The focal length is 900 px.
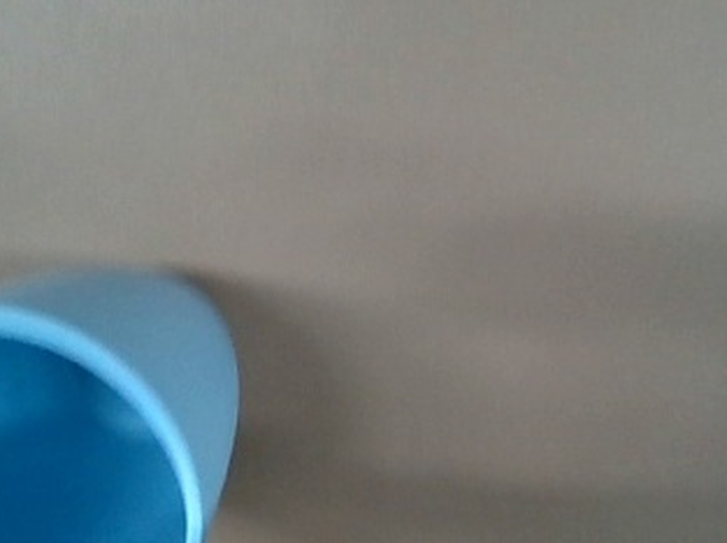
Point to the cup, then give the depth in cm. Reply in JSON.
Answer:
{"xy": [5, 476], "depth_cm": 23.1}

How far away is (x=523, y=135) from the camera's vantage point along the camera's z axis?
25.1 cm

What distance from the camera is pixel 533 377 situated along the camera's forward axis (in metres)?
0.26

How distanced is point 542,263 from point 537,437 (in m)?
0.05

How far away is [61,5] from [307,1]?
67mm

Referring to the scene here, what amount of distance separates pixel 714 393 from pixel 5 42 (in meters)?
0.23

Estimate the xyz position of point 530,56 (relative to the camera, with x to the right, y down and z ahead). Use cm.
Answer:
(4.5, -5.8, 24.7)

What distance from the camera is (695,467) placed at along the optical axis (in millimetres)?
267

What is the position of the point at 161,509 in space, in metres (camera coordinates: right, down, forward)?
(-0.056, 0.066, 0.245)

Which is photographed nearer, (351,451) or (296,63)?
(296,63)

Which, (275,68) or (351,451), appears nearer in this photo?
(275,68)

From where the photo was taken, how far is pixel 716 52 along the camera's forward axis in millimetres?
245

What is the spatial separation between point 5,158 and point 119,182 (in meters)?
0.03

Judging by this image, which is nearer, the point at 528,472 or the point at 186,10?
the point at 186,10

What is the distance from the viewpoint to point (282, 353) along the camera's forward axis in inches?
10.42

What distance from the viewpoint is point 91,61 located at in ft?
0.82

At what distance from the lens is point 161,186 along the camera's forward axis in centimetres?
25.7

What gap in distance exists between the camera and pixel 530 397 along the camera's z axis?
0.26 metres
